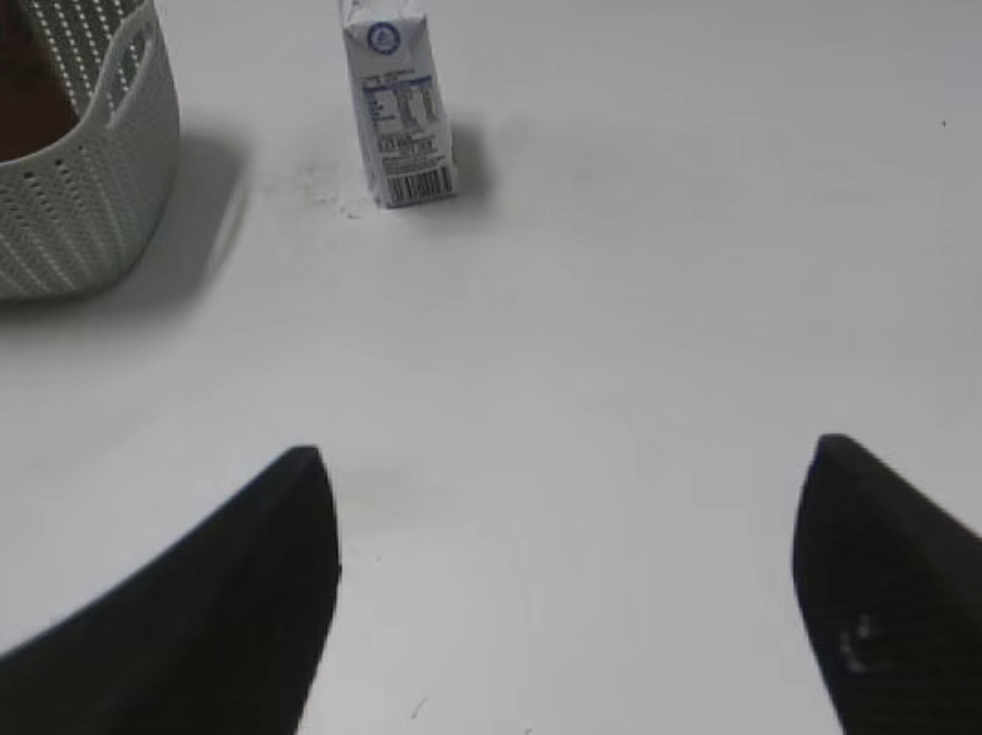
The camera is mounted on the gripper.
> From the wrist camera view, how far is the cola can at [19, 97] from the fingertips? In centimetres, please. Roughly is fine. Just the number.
36
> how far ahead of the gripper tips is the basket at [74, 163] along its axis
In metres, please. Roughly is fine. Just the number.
0.26
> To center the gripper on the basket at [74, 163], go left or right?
left
